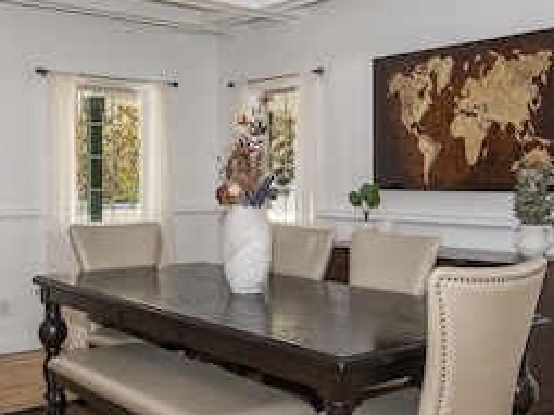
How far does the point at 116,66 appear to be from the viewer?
6.36m

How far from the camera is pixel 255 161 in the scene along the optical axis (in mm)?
3617

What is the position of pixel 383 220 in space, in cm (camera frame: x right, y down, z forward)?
(69, 8, 509)

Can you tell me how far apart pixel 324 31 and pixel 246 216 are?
8.89 ft

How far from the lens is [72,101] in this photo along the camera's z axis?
6.07 metres

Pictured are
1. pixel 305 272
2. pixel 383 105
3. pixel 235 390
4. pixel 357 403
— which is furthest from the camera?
pixel 383 105

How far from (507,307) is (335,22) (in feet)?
12.0

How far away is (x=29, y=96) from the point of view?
233 inches

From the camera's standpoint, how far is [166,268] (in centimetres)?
430

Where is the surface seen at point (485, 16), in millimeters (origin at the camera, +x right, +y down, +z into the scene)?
(1227, -1123, 4560)

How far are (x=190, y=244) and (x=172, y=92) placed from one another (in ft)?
4.29

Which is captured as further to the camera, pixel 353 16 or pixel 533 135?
pixel 353 16

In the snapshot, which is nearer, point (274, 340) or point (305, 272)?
point (274, 340)

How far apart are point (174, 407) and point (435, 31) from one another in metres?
3.02

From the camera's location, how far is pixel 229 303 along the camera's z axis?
3.21 meters

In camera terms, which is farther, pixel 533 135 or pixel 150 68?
pixel 150 68

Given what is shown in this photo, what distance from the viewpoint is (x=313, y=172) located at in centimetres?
582

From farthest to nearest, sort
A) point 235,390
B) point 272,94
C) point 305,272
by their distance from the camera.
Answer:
point 272,94
point 305,272
point 235,390

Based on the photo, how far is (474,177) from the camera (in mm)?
4579

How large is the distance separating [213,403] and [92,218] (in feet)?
12.4

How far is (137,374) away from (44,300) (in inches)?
36.9

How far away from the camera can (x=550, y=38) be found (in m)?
4.14

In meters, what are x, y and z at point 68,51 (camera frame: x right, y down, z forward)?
(-1.59, -1.20, 6.11)
